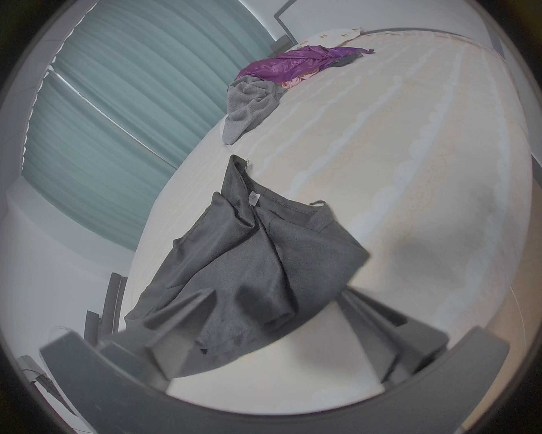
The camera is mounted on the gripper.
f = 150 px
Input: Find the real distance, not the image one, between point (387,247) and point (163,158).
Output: About 180.7cm, straight-line.
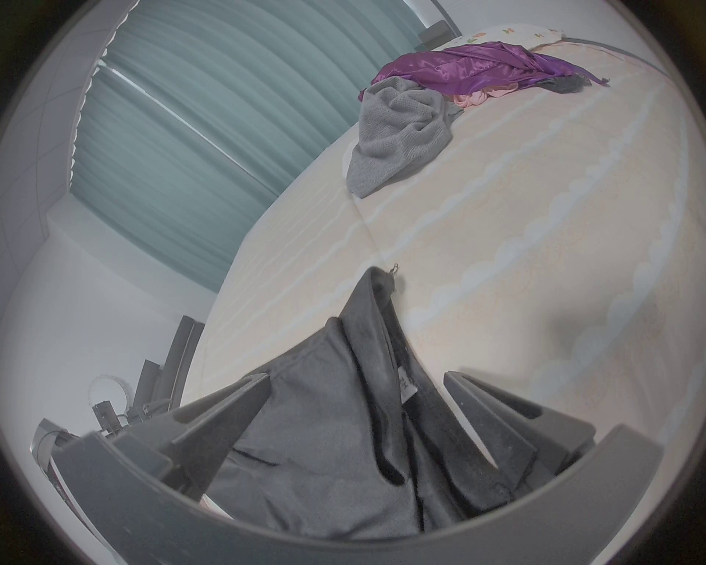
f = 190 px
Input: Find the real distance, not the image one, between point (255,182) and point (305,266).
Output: About 145.1cm, straight-line.
